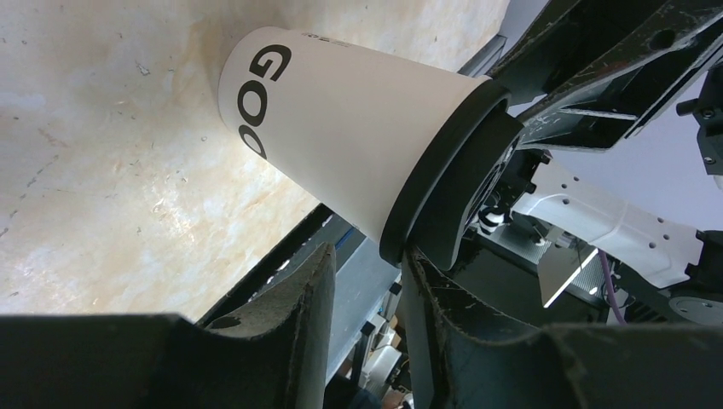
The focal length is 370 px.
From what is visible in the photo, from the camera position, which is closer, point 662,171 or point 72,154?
point 72,154

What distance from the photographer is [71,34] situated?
0.372ft

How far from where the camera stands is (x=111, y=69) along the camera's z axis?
0.421 feet

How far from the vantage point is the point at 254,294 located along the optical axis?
1.013 feet

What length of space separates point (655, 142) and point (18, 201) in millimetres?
804

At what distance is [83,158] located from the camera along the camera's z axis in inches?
5.30

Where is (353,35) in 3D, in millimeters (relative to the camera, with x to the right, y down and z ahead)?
(-10, -115, 249)

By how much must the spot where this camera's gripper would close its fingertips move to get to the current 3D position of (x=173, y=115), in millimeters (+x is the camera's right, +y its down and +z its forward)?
(-84, -58, 10)

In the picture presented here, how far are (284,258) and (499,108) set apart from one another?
0.805 feet

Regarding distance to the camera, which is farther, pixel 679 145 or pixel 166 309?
pixel 679 145

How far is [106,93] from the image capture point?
0.131 meters

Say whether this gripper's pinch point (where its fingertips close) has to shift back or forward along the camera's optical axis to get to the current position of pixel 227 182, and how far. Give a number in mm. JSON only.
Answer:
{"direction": "forward", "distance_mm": 62}

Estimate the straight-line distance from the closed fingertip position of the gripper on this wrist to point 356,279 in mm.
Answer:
428

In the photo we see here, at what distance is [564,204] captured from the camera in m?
0.427

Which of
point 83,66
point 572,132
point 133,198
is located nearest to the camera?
point 83,66

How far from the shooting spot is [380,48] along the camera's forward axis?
291 mm

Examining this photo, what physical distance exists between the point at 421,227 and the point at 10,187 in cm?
13.8

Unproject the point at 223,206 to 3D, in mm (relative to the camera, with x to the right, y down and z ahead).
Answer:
(-86, 1, 219)

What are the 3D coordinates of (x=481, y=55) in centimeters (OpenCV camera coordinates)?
(18.9, -24.8, 61.0)

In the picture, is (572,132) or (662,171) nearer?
(572,132)

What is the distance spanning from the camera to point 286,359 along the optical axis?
0.061 metres

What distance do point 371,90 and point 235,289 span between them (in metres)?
0.206

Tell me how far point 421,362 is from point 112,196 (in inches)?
5.56

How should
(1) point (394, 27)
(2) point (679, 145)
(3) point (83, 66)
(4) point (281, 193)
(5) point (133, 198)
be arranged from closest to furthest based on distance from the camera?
(3) point (83, 66), (5) point (133, 198), (4) point (281, 193), (1) point (394, 27), (2) point (679, 145)

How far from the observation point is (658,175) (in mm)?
664

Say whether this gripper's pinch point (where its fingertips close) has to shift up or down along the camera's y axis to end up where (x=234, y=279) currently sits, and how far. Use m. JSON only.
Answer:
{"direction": "down", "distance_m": 0.036}
